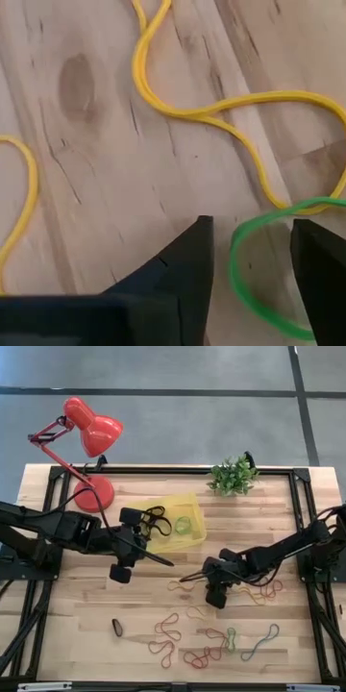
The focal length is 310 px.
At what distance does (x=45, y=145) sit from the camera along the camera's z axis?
0.423 ft

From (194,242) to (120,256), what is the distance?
0.137 ft

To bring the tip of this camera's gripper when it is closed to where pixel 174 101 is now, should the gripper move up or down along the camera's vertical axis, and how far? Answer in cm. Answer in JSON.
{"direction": "up", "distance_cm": 4.5}

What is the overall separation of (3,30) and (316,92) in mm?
126

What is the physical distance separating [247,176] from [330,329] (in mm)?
52

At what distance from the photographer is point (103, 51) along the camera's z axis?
0.410 ft

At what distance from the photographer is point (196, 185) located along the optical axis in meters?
0.109

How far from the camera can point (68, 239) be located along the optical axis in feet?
0.402

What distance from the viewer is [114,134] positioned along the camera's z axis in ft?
0.395

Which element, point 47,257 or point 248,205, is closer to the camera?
point 248,205

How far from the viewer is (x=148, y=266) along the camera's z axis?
0.071 meters

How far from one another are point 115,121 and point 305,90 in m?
0.069

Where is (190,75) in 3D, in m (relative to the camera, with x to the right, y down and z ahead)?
(0.007, -0.035, 0.113)

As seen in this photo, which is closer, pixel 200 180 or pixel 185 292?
pixel 185 292

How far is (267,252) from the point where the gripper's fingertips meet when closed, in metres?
0.010

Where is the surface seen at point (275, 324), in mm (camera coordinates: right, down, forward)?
(33, 49, 97)

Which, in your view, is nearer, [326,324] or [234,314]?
[326,324]

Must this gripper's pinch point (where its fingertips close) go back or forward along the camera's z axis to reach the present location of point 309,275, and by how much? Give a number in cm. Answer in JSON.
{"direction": "back", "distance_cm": 2.4}

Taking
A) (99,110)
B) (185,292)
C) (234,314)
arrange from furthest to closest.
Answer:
(99,110) → (234,314) → (185,292)

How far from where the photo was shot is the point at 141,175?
0.116 metres

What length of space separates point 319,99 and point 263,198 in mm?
38

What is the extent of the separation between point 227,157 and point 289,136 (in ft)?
0.072

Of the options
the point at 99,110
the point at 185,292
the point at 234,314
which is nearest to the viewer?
the point at 185,292

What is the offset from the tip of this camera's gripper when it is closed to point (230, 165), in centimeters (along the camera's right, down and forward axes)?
(-0.9, -2.1, 0.1)

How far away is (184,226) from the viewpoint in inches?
4.32

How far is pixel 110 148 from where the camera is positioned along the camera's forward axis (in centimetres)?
12.1

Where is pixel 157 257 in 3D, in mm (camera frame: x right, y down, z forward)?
(-3, 20, 76)
